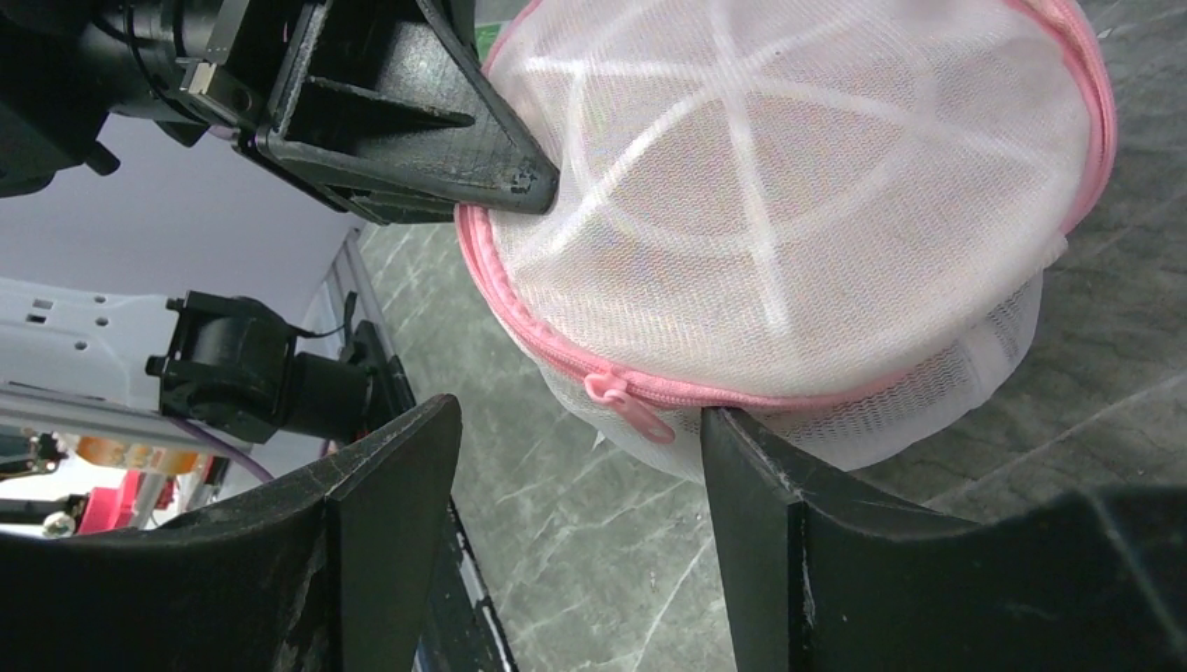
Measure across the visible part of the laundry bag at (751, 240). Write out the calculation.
Actual size ≈ 14.7 cm
Endpoints: (461, 240), (1064, 240)
Size in pixels = 1064 − 461 = 603 px
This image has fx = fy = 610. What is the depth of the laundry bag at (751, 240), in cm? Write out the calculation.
Distance from the camera = focal length × actual size / size in pixels = 610 × 14.7 / 603 = 14.9 cm
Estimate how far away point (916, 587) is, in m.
0.048
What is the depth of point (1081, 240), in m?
0.170
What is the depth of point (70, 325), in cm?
36.3
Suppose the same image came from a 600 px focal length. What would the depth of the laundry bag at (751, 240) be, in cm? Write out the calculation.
Distance from the camera = focal length × actual size / size in pixels = 600 × 14.7 / 603 = 14.6 cm
